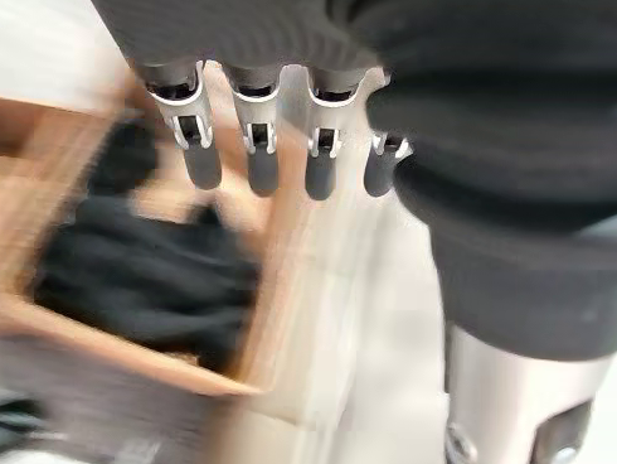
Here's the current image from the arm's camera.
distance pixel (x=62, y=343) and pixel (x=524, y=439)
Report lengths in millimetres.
599 millimetres
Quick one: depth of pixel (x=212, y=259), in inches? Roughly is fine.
18 inches
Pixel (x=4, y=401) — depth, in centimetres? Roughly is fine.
45 centimetres
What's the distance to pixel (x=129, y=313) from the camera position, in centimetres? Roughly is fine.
38 centimetres
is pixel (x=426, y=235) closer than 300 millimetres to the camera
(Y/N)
N
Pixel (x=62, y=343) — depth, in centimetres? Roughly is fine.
51 centimetres
